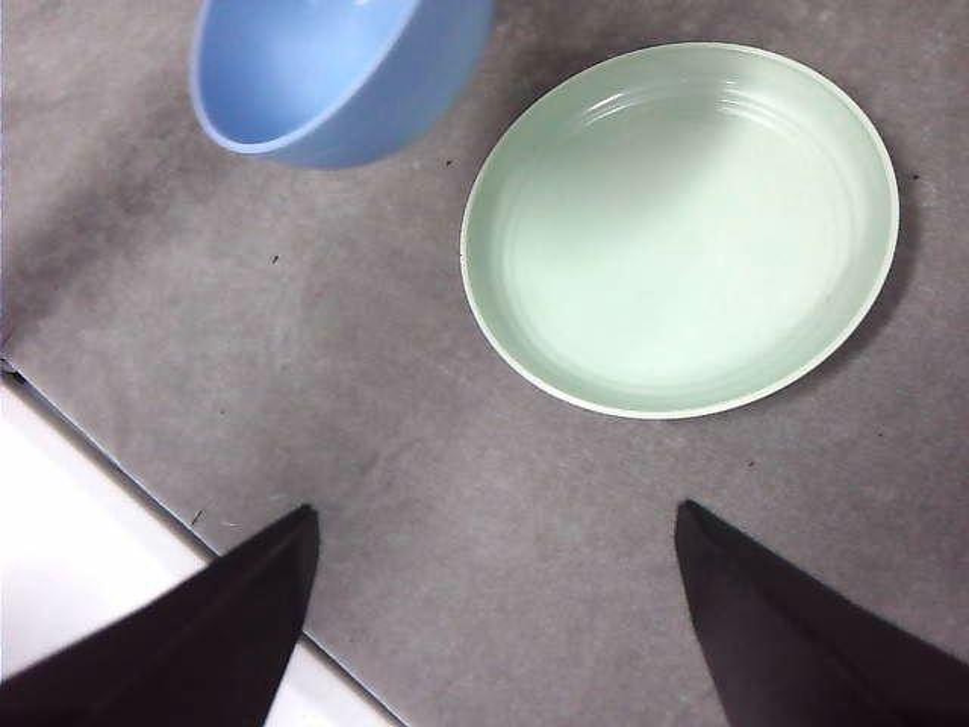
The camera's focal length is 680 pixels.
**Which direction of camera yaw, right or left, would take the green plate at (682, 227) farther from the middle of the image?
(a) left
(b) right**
a

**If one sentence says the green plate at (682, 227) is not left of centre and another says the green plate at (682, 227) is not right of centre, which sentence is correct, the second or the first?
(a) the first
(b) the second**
a

